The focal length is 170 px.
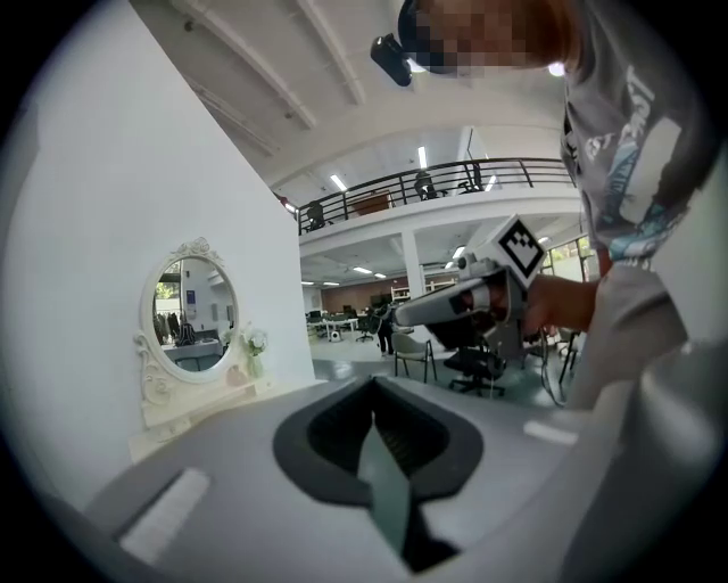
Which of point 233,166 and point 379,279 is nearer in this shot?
point 233,166

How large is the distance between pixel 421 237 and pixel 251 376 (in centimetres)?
363.6

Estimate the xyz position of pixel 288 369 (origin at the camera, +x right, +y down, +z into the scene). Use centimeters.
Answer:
(-59.5, 58.1, 117.3)

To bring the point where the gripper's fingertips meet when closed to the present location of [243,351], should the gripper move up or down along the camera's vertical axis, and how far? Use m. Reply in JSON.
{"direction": "down", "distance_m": 0.290}

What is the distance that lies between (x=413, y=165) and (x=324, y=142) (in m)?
2.68

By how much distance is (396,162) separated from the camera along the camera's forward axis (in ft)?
14.23

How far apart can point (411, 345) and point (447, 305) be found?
2.01 m

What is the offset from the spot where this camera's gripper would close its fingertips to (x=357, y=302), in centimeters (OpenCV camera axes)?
(-34.0, 28.7, 614.1)

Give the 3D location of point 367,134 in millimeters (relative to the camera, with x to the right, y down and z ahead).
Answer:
(28, -3784, 3239)

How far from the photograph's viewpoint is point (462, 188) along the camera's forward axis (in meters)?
2.89

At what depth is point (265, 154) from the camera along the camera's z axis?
3.94 meters

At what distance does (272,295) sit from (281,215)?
0.72 meters

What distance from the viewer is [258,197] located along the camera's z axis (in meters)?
1.09

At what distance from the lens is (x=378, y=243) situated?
11.940 ft

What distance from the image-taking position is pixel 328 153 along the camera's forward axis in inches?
141.61

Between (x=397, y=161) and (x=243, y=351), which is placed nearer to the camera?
(x=243, y=351)

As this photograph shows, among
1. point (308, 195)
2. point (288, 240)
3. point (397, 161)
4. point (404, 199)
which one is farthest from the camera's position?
point (308, 195)

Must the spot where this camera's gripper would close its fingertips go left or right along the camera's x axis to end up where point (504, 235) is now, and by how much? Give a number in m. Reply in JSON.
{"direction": "right", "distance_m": 0.144}

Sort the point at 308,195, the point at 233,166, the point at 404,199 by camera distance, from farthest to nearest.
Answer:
the point at 308,195 > the point at 404,199 > the point at 233,166

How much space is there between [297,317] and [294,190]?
550.9 centimetres

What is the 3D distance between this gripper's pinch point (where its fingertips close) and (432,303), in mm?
97

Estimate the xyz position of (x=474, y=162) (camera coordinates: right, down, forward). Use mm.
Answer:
(2246, -2724, 2699)

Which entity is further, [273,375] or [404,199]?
[404,199]

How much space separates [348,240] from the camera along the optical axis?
340.0 centimetres

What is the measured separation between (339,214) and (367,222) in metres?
0.88

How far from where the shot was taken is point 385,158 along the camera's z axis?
13.776 feet

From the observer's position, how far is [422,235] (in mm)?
3324
